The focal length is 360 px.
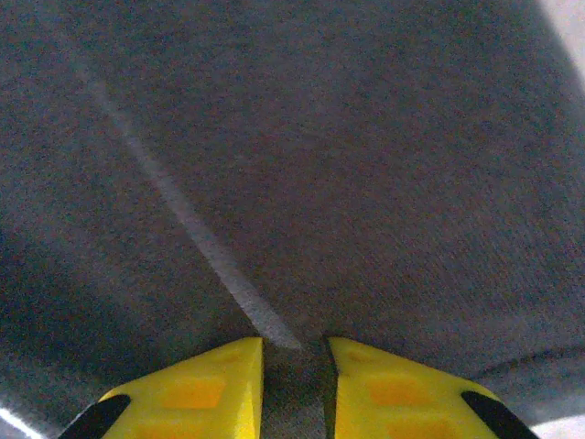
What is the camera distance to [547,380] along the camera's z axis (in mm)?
96

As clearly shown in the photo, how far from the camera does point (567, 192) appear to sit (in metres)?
0.071

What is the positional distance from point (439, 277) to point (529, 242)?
0.065 ft

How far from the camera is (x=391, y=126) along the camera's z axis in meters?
0.065

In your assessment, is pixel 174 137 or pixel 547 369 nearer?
pixel 174 137

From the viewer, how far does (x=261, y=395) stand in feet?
0.296

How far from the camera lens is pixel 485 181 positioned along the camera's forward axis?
0.230ft

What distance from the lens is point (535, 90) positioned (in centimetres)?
6.2

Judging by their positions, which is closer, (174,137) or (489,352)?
(174,137)

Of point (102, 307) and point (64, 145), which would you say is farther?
point (102, 307)

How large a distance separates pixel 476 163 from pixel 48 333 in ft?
0.368

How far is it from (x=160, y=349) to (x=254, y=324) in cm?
2.8

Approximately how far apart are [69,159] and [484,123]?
0.260ft

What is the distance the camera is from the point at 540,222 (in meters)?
0.074

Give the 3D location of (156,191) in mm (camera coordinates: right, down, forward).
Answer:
(-28, -6, 73)

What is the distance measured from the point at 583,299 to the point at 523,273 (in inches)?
0.70

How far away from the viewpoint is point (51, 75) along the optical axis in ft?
0.204

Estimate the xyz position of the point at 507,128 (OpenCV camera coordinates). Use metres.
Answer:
(0.039, -0.016, 0.065)

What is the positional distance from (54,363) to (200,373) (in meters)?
0.056

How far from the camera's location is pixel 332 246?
0.079m

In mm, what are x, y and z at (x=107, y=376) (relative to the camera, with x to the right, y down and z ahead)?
(-53, 45, 102)
